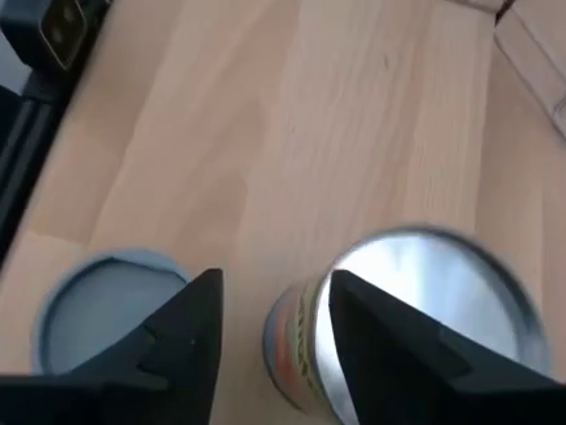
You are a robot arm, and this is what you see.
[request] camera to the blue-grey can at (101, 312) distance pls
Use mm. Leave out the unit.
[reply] 144
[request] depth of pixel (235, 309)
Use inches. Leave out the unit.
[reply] 8.2
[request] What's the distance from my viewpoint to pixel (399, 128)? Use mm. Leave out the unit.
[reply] 259
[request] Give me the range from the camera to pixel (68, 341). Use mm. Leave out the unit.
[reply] 140
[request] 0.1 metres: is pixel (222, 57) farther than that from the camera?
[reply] yes
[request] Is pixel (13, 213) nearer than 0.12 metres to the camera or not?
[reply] no
